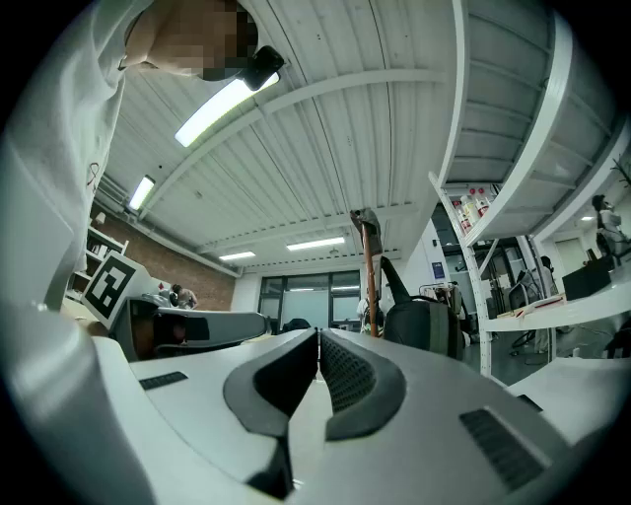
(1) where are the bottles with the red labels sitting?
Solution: on the white shelf
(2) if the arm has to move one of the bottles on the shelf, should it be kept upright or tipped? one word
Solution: upright
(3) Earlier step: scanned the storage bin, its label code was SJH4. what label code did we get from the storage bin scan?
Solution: SJH4
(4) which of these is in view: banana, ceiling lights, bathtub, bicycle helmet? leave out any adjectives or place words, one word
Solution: lights
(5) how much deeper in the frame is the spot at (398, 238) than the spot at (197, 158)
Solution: 2.00m
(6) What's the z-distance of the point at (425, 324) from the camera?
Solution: 0.43m
